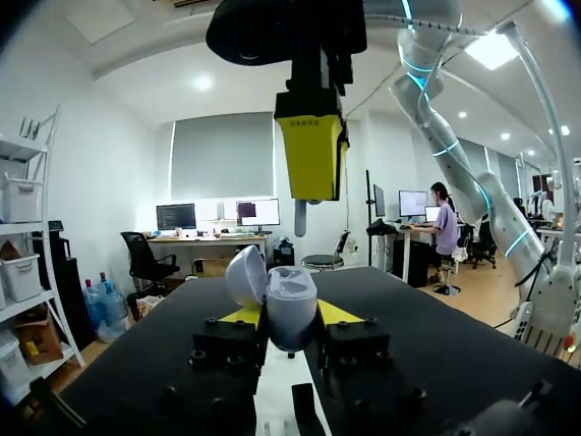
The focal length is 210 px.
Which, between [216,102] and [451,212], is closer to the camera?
[451,212]

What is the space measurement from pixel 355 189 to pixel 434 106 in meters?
1.768

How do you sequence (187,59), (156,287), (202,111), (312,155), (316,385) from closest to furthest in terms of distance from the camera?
1. (312,155)
2. (316,385)
3. (187,59)
4. (156,287)
5. (202,111)

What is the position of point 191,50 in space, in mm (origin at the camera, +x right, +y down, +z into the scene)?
(-898, -1531, 1350)

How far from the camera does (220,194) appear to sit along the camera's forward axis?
271.7 centimetres

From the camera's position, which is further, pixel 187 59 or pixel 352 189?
pixel 352 189

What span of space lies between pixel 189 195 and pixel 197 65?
66.92 inches

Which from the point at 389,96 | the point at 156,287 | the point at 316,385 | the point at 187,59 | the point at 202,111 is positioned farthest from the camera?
the point at 202,111

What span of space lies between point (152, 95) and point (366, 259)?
137.80 inches

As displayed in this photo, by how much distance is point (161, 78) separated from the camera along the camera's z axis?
1627mm

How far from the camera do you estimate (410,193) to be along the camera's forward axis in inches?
101.35

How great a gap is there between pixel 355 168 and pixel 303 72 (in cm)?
291.1

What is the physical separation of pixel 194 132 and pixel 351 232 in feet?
8.602

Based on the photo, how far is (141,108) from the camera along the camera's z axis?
2056 mm

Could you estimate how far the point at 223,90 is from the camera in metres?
2.136

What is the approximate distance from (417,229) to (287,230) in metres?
1.563

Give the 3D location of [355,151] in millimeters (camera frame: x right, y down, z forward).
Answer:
(906, -931, 2794)

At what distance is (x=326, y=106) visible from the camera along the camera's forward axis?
0.253 ft

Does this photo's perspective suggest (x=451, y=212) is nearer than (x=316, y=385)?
No

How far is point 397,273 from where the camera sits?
2377 mm

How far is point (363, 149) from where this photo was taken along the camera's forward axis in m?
2.800

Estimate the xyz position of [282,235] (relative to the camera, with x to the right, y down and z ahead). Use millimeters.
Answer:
(-103, 225, 2706)

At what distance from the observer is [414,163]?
8.907ft
